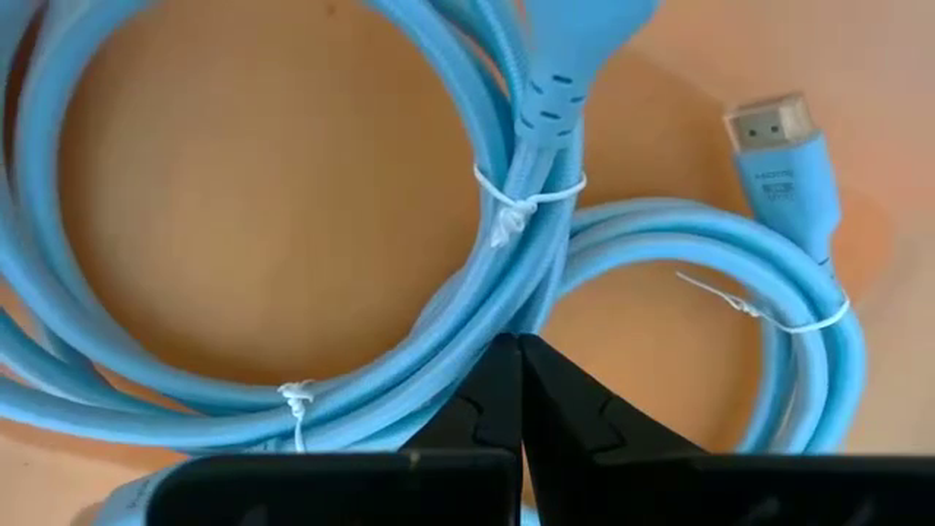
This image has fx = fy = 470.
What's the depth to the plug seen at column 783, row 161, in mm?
110
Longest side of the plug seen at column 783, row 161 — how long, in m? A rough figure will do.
0.04
